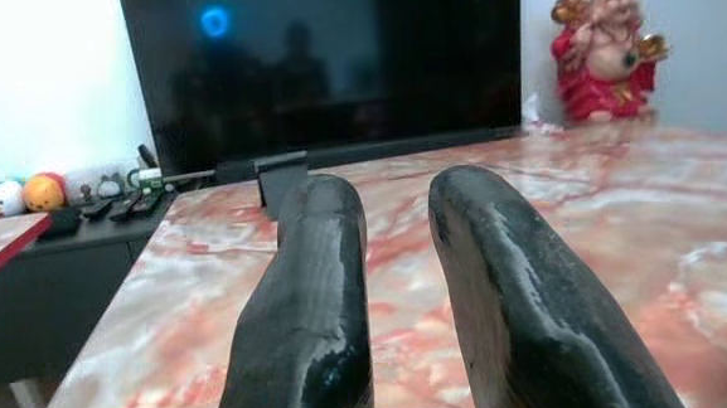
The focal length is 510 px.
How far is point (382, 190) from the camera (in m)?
0.752
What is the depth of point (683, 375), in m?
0.302
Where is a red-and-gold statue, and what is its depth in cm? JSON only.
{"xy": [606, 63], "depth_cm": 143.5}
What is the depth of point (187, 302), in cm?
48.1
